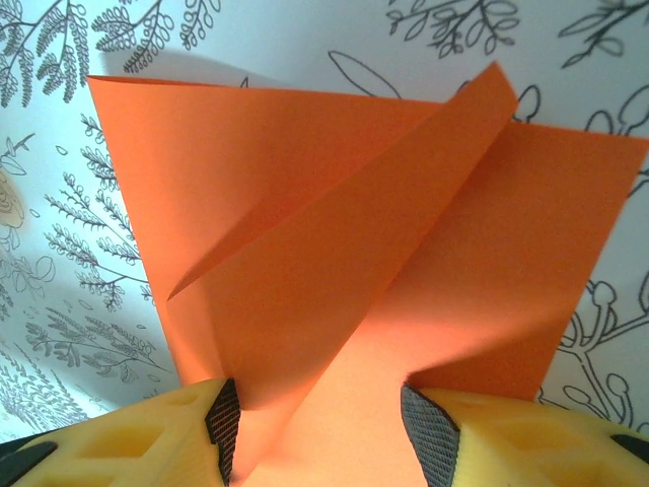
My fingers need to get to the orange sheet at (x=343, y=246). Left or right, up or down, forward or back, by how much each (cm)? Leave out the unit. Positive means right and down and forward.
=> (0.2, -3.9, -0.1)
